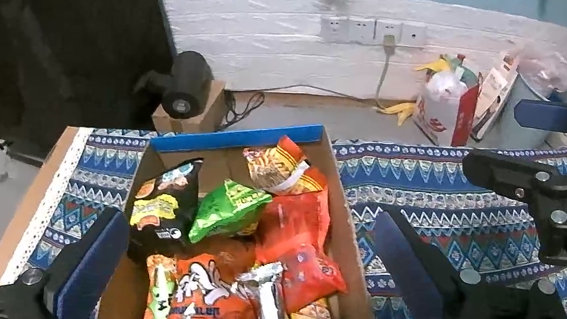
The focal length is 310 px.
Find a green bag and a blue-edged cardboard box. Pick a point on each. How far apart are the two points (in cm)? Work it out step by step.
Green bag: at (230, 211), depth ≈ 28.0 cm
Blue-edged cardboard box: at (349, 238), depth ≈ 25.9 cm
Gap in the image plane ≈ 11.0 cm
Depth gap = 28.0 - 25.9 = 2.1 cm
Total distance = √(gap in the image plane² + depth gap²) = √(11.0² + 2.1²) = 11.2 cm
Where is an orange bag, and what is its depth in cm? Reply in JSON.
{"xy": [212, 308], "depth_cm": 22.8}
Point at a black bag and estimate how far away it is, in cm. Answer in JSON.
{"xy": [163, 211], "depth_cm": 28.2}
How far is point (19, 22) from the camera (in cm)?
47.6
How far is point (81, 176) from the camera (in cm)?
48.5
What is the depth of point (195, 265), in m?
0.253
